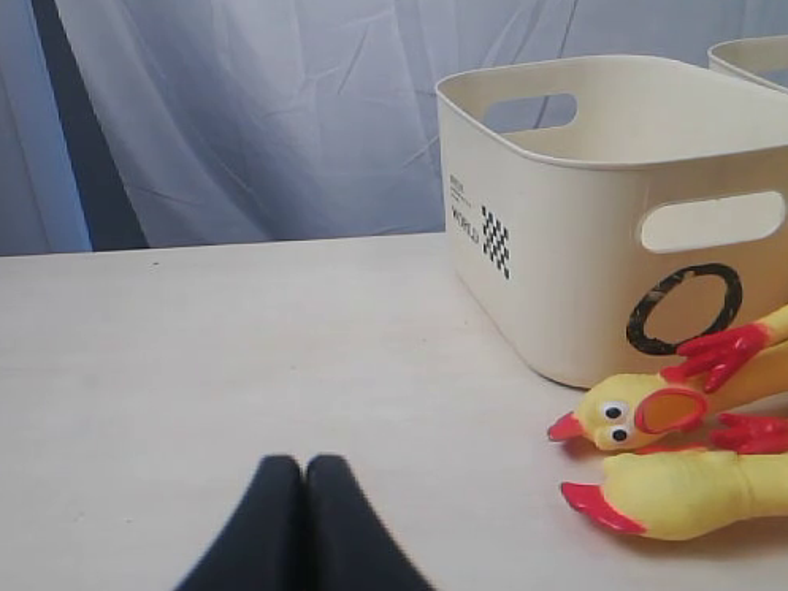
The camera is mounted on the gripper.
**Question:** Along the direction of approach, how far does the small checkered label near 490,230 lie ahead of the tips? Reply in plain English.
**Answer:** To be level with the small checkered label near 490,230, the gripper must still advance 36.6 cm.

**Question:** The small checkered label near 490,230 left of the gripper?
**Answer:** no

